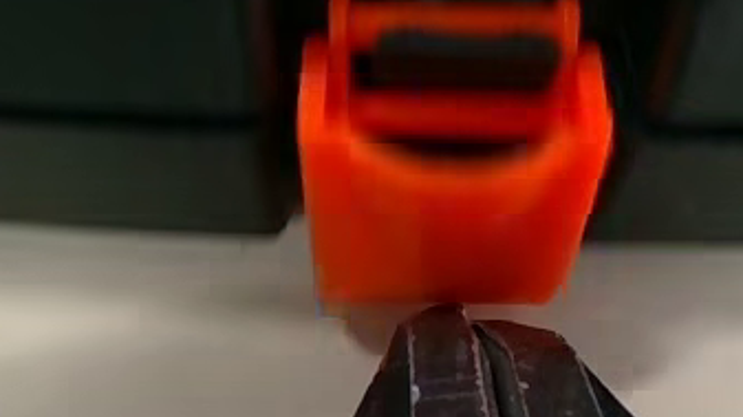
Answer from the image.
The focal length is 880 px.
width of the small orange latch? Roughly is fine. Reply in plain English.

Around 1 inch, I'd say.

Let me know the depth of the small orange latch. Roughly is fine. Reply in plain English.

Roughly 3 inches.

